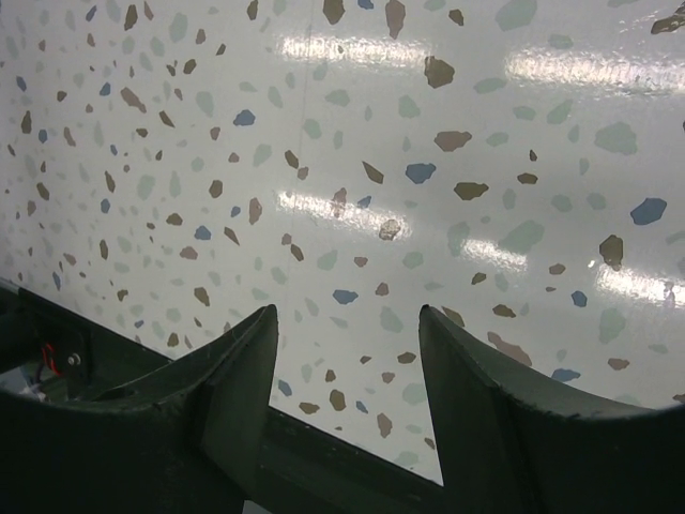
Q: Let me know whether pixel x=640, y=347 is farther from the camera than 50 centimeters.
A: nope
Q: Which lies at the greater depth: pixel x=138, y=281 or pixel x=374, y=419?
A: pixel x=138, y=281
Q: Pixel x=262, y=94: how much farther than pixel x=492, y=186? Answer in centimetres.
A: 4.9
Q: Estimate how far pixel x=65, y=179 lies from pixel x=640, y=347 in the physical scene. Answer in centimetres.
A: 49.0
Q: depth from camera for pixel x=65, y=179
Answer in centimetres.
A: 40.7
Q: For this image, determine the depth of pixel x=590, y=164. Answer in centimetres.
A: 21.6
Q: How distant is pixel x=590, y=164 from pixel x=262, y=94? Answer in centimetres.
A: 20.9
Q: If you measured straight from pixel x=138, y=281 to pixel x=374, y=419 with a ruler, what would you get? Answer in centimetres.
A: 25.5
